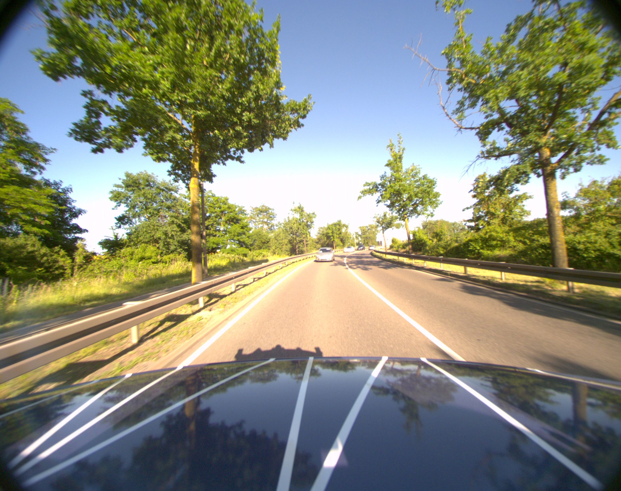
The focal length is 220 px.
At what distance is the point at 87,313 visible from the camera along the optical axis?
615 centimetres

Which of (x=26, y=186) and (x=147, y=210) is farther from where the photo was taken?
(x=147, y=210)

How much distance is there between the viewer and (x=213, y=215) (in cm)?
3328

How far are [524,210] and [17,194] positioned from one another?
1126 inches

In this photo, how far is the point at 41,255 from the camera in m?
11.4

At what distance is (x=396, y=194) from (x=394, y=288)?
11.5m

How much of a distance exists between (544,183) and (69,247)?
26.8 meters

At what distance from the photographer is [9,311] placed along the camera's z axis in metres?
6.78

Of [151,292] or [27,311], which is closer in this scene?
[27,311]

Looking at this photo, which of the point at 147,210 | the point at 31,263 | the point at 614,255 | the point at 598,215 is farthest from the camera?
the point at 147,210

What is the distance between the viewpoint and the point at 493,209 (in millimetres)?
15115

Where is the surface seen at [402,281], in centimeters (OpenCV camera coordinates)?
(405, 148, 974)

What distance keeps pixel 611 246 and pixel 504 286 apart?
4.67 metres

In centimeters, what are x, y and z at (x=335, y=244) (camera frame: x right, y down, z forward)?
(718, -99, 6580)

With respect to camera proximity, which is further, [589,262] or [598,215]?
[598,215]

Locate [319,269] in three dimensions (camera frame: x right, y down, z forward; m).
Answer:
(0.52, 1.53, 15.62)

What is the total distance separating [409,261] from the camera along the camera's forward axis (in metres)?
17.7

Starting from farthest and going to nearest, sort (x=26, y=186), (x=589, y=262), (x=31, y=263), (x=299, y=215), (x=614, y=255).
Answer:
(x=299, y=215) > (x=26, y=186) > (x=31, y=263) > (x=589, y=262) > (x=614, y=255)

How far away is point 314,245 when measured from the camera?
6200 centimetres

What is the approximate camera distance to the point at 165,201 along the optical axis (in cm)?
2376

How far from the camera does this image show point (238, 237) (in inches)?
1268

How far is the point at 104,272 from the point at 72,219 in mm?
11086

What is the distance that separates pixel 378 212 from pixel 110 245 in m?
37.1
